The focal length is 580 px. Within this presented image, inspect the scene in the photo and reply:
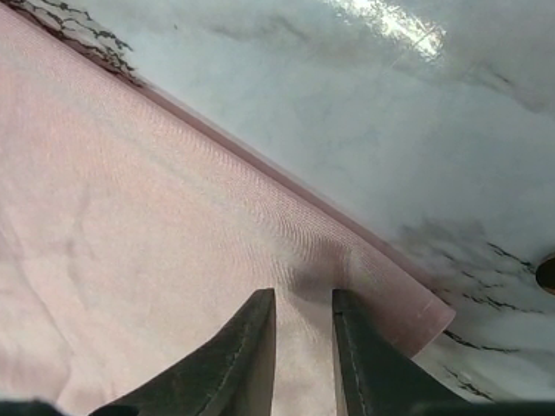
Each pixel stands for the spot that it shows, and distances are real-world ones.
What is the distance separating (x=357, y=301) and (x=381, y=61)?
5.5cm

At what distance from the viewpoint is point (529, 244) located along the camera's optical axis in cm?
11.3

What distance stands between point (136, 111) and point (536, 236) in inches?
3.95

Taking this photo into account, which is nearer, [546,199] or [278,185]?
[546,199]

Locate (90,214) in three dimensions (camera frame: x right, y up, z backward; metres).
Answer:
(-0.059, -0.002, -0.189)

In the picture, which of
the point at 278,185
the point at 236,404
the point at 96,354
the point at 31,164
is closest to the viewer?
the point at 236,404

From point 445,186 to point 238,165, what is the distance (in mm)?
51

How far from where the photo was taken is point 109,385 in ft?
0.830

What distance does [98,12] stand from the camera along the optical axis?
141 millimetres

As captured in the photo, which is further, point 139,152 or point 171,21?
point 139,152

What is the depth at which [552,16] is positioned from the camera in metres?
0.090

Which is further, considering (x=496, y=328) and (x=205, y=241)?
(x=205, y=241)

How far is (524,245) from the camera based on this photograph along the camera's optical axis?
11.4 centimetres

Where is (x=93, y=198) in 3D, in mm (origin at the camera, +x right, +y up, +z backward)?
(-56, 3, -183)

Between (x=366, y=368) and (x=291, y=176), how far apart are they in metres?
0.057

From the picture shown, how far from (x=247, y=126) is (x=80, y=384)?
18.5 cm

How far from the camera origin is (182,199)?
16.2 centimetres

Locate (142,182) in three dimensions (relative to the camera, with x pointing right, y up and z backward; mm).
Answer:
(-38, 7, -166)

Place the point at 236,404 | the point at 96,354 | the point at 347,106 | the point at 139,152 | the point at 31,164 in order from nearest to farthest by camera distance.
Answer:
the point at 236,404
the point at 347,106
the point at 139,152
the point at 31,164
the point at 96,354

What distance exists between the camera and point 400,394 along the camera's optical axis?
7.9 centimetres

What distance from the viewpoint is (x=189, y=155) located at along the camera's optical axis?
150mm

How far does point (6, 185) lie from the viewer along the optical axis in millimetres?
206

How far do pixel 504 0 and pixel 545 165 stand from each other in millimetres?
31
